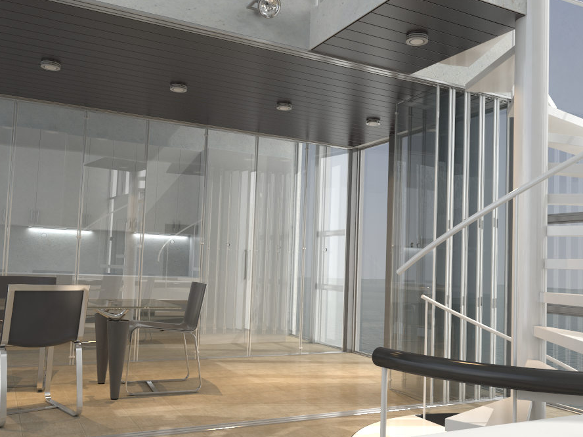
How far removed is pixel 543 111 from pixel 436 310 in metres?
2.02

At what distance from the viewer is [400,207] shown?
17.5ft

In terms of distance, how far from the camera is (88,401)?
450 cm

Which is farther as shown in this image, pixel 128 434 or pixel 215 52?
pixel 215 52

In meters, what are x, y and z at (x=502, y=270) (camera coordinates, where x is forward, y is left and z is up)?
(5.21, -1.90, -0.46)

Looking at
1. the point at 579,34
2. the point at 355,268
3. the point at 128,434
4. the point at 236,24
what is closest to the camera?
the point at 128,434

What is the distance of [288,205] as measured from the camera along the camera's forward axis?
7.26 m

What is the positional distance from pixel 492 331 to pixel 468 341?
24.4 inches

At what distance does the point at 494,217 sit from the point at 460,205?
1.22 feet

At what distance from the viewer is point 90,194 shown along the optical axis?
619 cm

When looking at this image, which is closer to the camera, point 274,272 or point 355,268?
point 274,272

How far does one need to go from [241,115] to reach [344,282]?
8.75 feet

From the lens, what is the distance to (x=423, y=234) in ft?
16.3

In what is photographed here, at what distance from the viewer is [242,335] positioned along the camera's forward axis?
692cm

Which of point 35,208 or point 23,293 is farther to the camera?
point 35,208

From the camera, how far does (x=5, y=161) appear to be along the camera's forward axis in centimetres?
588

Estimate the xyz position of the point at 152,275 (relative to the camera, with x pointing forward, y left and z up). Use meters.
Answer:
(6.47, 1.54, -0.63)

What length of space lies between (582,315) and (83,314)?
152 inches

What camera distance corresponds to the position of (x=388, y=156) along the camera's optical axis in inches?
283

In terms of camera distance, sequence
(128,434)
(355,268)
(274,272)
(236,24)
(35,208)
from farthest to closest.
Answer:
(355,268), (274,272), (35,208), (236,24), (128,434)

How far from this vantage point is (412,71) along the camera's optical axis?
467 cm

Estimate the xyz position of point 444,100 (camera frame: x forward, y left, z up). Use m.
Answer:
(5.04, -1.32, 1.02)

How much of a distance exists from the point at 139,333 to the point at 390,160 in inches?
138
